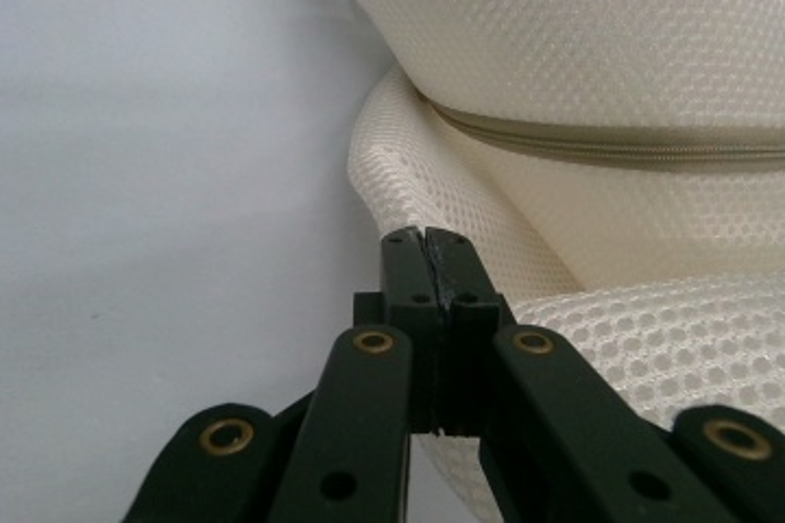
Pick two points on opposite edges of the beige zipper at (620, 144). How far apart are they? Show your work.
Actual size ≈ 1.4 cm
Edges: (619, 166), (622, 127)
Apparent size = √((622 − 619)² + (166 − 127)²) = 39 px
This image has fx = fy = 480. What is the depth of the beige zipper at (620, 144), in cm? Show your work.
Depth = focal length × actual size / apparent size = 480 × 1.4 / 39 = 17.2 cm
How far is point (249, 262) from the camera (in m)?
0.158
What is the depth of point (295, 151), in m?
0.185
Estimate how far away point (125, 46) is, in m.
0.175
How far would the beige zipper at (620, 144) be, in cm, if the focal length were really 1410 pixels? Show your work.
Depth = focal length × actual size / apparent size = 1410 × 1.4 / 39 = 50.6 cm
